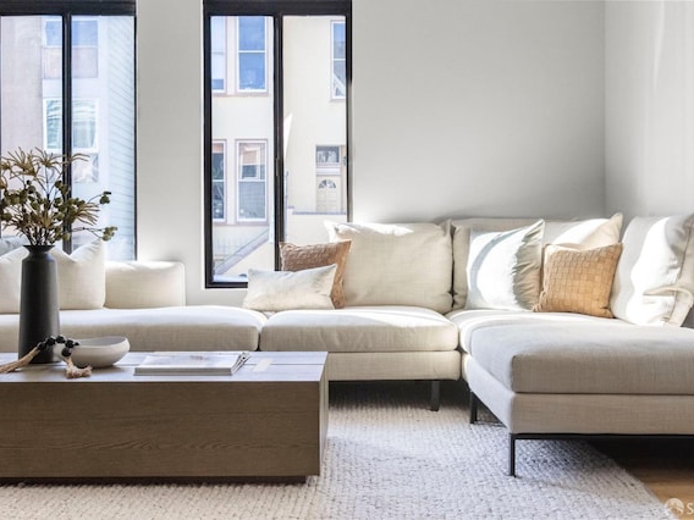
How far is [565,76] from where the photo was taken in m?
4.50

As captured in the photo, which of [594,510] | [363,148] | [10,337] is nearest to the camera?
[594,510]

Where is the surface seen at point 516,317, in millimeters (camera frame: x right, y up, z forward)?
(802, -275, 3356)

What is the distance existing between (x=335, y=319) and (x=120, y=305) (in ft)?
4.71

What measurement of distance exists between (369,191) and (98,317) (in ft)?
6.14

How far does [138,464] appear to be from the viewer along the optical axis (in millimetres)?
2319

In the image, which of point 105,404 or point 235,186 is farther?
point 235,186

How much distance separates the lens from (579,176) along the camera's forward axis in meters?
4.52

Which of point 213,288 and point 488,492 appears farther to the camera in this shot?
point 213,288

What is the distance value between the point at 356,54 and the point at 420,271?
1.48 meters

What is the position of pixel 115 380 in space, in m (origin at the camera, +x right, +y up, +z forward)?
(-0.76, -0.39, 2.33)

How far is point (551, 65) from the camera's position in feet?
14.8

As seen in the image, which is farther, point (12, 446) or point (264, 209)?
point (264, 209)

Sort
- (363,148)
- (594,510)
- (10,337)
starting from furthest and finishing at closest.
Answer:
(363,148)
(10,337)
(594,510)

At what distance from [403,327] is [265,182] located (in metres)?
1.79

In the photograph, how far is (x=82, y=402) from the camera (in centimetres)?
231

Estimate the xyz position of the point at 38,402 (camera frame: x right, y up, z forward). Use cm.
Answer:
(-100, -46, 232)

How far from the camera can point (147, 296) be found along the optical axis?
4.17 metres

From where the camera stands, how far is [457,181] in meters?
4.53

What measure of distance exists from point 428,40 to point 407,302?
5.58 feet

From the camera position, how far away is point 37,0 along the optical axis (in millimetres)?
4646

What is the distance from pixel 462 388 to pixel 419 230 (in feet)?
3.15

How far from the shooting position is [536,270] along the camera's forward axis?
3.82m
